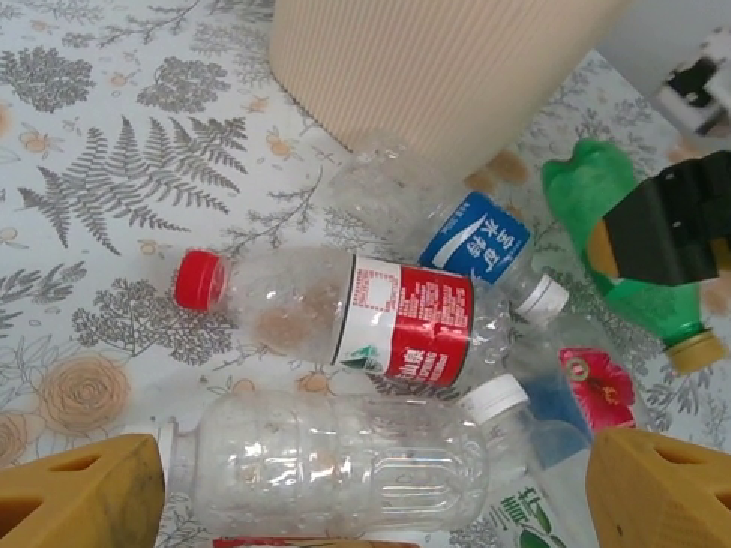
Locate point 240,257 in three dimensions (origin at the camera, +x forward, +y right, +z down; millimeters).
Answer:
(362, -76, -10)

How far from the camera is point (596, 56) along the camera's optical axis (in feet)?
2.154

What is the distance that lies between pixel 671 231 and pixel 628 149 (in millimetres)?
303

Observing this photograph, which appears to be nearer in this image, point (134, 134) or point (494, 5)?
point (494, 5)

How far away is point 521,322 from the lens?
0.361m

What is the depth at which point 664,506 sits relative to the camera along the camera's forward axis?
7.3 centimetres

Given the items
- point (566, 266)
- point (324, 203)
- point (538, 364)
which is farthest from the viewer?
point (566, 266)

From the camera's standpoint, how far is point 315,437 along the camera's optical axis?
10.10 inches

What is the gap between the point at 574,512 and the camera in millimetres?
291

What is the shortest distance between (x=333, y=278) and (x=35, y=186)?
19.1 cm

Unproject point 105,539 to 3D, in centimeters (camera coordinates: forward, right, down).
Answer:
(7.9, -3.4, 3.5)

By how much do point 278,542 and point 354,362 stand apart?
0.319 feet

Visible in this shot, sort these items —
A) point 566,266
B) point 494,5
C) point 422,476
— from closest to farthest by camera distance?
point 422,476 → point 494,5 → point 566,266

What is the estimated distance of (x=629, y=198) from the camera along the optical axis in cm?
32.1

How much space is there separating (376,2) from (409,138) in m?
0.095

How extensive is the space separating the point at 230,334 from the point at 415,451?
0.127m

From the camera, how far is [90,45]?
41.5 cm

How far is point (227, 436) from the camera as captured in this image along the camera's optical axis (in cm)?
25.0

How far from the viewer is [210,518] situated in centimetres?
24.7

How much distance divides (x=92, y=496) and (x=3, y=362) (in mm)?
255

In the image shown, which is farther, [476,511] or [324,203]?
[324,203]

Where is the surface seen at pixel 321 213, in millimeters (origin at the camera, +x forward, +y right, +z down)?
(403, -30, -41)

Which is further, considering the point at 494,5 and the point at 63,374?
the point at 494,5
